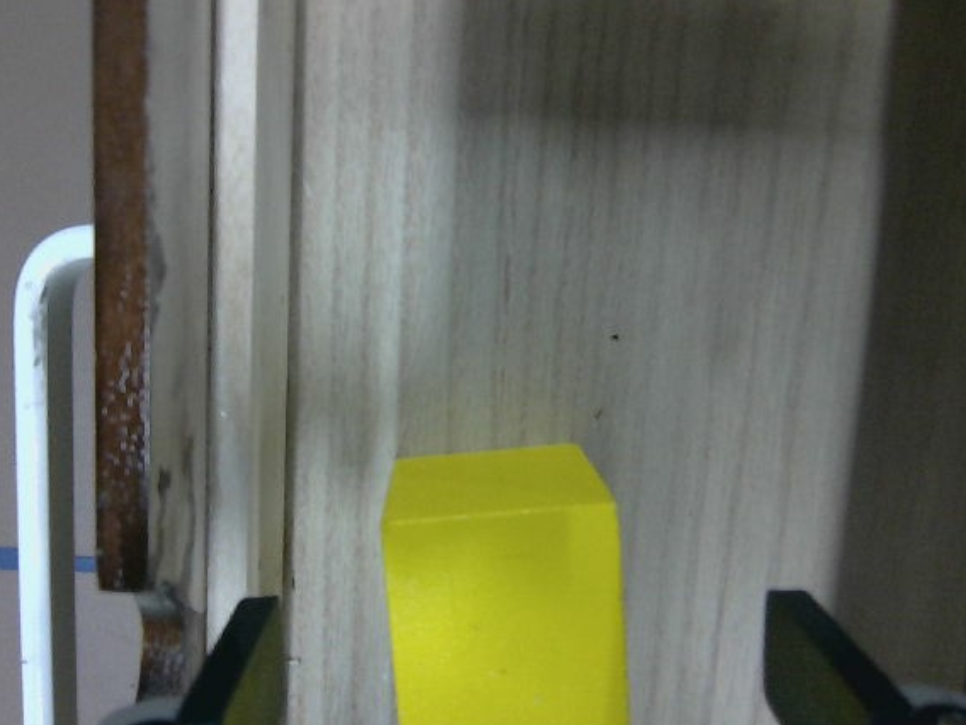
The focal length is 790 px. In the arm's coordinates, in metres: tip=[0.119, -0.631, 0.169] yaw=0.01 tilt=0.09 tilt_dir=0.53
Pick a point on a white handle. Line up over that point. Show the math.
White handle: pixel (50, 274)
Going straight down, the gripper lands at: (515, 604)
Error right in the picture ≈ -0.097 m
Error up in the picture ≈ 0.071 m
Picture right, in the arm's axes = (cos(yaw), sin(yaw)) = (cos(0.01), sin(0.01)) = (1.000, 0.010)
Picture up, in the arm's axes = (-sin(yaw), cos(yaw)) = (-0.010, 1.000)
Move = error right · picture right + error up · picture up = -0.097 · (1.000, 0.010) + 0.071 · (-0.010, 1.000) = (-0.098, 0.070) m
Target = tip + move = (0.119, -0.631) + (-0.098, 0.070) = (0.021, -0.561) m
Distance to move = √((-0.098)² + 0.070²) = 0.120 m
Lined up to begin with (within 0.02 m)? 0.120 ≥ 0.02, so no
